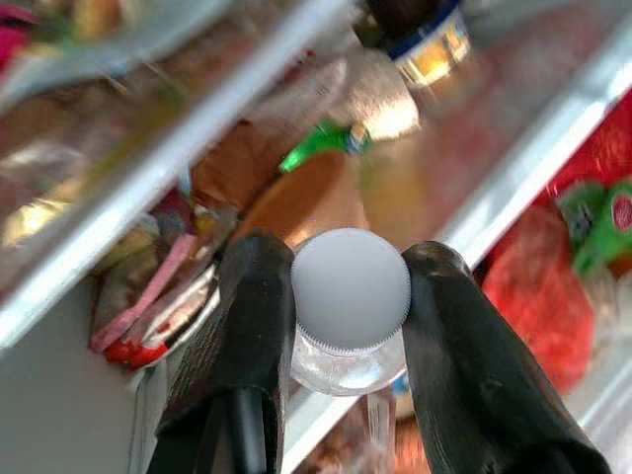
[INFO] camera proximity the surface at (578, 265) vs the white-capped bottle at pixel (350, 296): white-capped bottle at pixel (350, 296)
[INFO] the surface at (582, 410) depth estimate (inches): 13.6
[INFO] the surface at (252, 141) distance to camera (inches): 14.9
